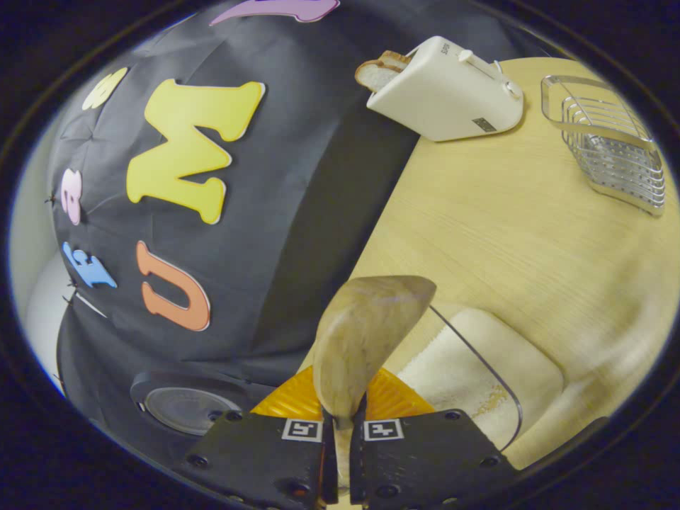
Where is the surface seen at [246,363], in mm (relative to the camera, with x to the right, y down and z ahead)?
(-378, 487, 788)

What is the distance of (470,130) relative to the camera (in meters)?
0.26

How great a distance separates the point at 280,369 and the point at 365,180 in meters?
0.84

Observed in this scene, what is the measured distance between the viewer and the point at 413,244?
395 mm

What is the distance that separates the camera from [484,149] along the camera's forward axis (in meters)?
0.28

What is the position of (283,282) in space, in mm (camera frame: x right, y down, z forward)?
(-147, 80, 594)

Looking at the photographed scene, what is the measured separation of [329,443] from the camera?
0.178 ft

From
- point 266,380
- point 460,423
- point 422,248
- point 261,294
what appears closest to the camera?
point 460,423

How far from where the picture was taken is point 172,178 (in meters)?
0.39

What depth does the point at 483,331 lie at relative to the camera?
0.623ft

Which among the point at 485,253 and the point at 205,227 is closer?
the point at 485,253

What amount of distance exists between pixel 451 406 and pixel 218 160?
1.910 feet

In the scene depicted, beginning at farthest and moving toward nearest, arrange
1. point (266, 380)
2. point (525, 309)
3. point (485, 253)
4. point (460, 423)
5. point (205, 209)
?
point (266, 380) > point (205, 209) > point (485, 253) > point (525, 309) > point (460, 423)

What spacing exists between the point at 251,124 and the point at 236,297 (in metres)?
0.50

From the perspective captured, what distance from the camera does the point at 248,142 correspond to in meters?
0.39

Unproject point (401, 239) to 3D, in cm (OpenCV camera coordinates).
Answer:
(11.8, -3.6, 43.3)

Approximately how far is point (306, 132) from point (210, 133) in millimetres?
198

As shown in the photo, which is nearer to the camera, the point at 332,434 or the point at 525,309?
the point at 332,434

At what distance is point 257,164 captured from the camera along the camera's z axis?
41.8 cm

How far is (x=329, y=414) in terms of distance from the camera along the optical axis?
0.244 ft

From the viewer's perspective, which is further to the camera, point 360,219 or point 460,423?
point 360,219

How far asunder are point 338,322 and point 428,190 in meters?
0.40

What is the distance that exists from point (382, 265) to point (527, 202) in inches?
12.45
